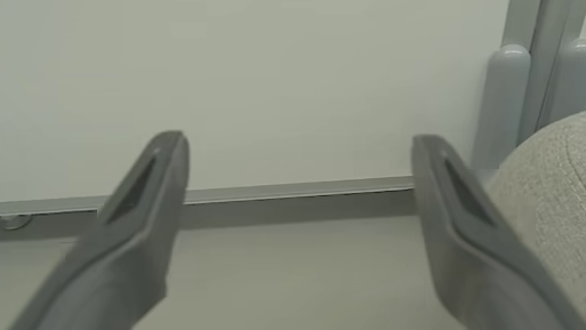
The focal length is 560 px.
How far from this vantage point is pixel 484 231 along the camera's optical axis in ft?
0.289

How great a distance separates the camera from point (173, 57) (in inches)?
18.99

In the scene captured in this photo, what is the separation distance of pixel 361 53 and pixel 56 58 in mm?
270

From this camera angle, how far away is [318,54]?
0.492 meters

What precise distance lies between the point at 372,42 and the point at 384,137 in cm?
10.7

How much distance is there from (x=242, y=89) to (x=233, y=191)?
12.6 cm

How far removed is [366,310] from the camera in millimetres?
547

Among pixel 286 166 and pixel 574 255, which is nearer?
pixel 574 255

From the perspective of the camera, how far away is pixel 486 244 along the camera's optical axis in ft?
0.281

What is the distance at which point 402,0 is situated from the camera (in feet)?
1.525

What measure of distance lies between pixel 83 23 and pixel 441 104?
33.5 cm

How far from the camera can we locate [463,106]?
0.538 meters

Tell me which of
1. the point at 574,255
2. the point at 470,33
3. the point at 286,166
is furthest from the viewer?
the point at 286,166

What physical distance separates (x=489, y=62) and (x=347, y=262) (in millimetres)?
245

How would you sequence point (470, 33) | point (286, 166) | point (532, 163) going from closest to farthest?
point (532, 163) < point (470, 33) < point (286, 166)

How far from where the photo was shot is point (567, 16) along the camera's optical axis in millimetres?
483

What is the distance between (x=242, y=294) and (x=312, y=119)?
0.612ft

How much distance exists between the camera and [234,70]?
49.5 cm

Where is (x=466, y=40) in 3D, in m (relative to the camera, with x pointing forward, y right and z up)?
(0.493, 0.156, 0.112)

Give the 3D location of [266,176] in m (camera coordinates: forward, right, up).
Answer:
(0.576, -0.027, -0.011)

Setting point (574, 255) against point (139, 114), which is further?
point (139, 114)

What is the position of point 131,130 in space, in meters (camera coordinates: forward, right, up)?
(0.528, -0.154, 0.033)

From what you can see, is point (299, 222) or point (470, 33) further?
point (299, 222)
